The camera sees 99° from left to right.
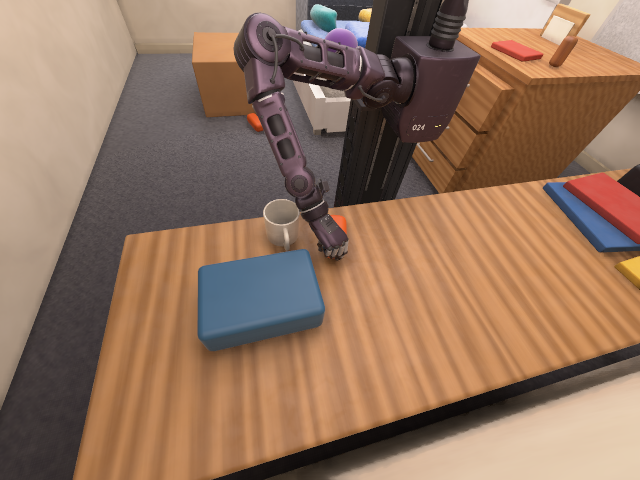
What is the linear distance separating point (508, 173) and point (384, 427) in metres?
1.764

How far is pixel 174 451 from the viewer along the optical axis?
0.449 meters

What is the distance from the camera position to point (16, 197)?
1.291 metres

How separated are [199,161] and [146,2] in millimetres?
2330

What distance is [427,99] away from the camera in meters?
0.710

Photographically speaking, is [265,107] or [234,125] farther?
[234,125]

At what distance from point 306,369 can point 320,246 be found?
0.929 ft

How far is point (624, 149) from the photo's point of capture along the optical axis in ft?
7.130

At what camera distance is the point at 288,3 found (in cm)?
323.4

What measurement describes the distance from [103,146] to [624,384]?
9.597 feet

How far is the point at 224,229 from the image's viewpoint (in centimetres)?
74.0

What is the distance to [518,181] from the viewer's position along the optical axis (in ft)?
6.465

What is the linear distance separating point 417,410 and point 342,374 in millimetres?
151

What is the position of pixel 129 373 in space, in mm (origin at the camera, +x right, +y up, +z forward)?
(-359, -251, 513)

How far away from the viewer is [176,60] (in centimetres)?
317.8

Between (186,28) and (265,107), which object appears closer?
(265,107)

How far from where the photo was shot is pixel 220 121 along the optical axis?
96.56 inches

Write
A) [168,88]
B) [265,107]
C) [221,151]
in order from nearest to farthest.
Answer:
[265,107] < [221,151] < [168,88]

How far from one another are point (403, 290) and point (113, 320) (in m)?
0.645

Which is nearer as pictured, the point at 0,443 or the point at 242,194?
the point at 0,443

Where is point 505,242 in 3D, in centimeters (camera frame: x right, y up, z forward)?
(53.6, -0.7, 78.7)

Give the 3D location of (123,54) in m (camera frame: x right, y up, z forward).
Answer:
(-2.039, 1.925, 2.827)

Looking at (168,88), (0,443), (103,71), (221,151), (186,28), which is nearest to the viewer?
(0,443)
